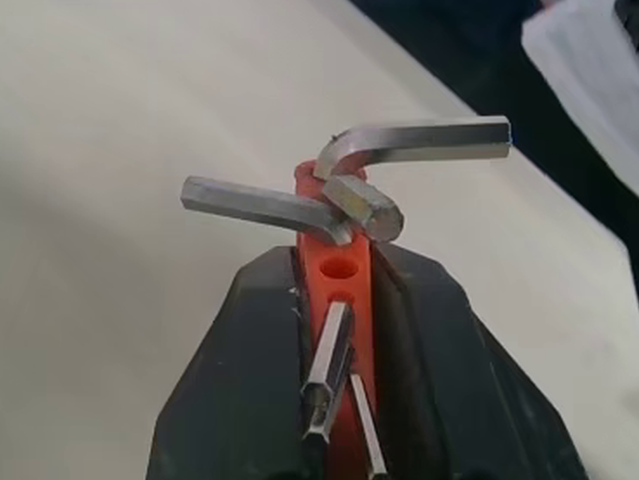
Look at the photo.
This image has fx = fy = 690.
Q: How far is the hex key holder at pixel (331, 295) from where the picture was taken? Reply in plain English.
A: The distance between the lens and the hex key holder at pixel (331, 295) is 8.3 centimetres.
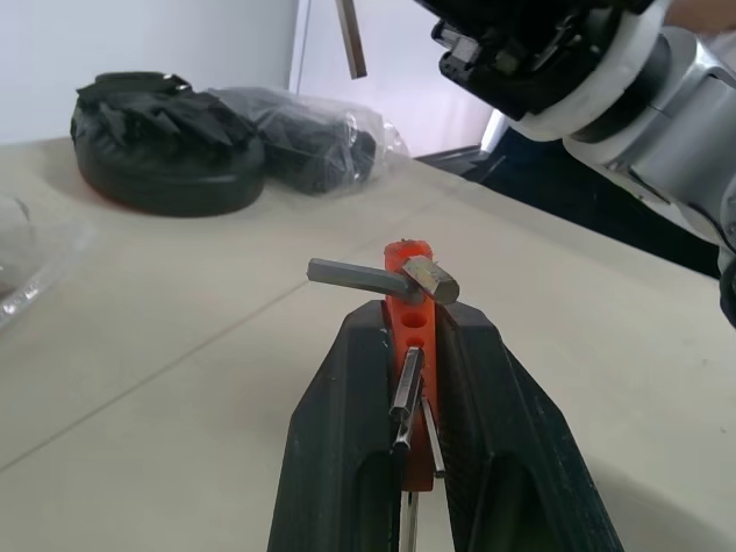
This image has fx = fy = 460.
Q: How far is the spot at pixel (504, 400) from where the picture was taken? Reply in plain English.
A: The distance between the lens and the spot at pixel (504, 400) is 6.4 centimetres.
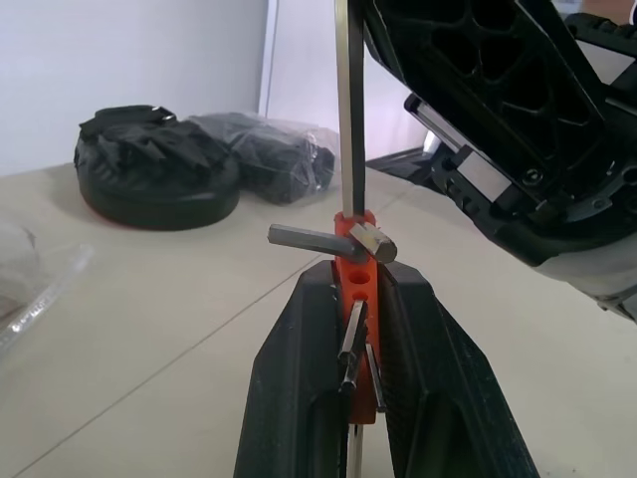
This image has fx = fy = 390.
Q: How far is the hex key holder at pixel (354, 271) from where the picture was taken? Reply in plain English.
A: The distance between the lens and the hex key holder at pixel (354, 271) is 8.3 centimetres.
